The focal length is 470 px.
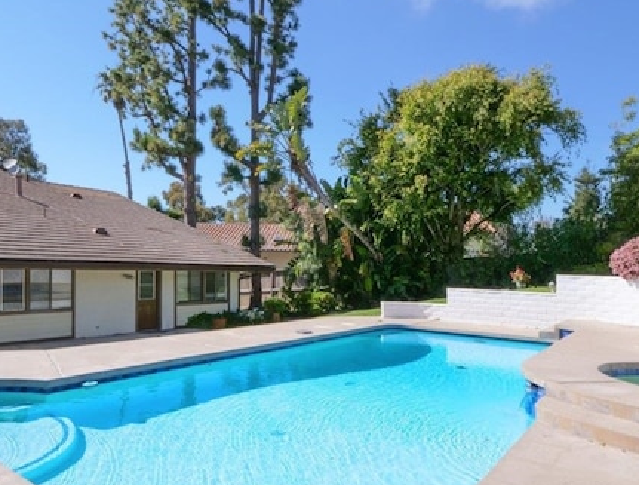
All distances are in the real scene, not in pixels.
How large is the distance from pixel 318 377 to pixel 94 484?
597 centimetres

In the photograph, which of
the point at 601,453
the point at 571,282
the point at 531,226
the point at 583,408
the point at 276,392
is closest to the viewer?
the point at 601,453

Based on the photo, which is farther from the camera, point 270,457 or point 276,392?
point 276,392

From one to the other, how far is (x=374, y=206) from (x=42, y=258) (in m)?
13.9

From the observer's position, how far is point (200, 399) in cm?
844

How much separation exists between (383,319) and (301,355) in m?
5.65

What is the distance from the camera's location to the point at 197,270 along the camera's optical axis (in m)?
16.1

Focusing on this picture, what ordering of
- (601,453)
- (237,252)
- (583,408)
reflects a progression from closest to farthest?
(601,453), (583,408), (237,252)

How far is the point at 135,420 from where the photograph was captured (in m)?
7.14

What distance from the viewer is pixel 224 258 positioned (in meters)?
17.2

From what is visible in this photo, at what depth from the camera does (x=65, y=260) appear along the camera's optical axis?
38.7 ft

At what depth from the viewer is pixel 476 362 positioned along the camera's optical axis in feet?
40.6

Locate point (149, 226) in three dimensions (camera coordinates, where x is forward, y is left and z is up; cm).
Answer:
(1784, 663, 61)

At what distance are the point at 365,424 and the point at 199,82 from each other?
17.9m

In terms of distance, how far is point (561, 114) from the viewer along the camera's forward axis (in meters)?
20.0

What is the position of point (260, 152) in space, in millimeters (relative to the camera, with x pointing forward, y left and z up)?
(19102, 2436, 3593)

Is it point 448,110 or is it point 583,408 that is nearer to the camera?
point 583,408

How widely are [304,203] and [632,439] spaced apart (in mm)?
17022

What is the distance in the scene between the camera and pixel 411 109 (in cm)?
2049

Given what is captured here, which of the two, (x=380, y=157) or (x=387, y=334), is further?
(x=380, y=157)

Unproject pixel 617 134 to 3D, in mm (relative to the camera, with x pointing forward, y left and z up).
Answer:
(22110, -12763, 4596)

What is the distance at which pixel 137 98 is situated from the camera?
2178 cm

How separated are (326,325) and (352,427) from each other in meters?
8.66
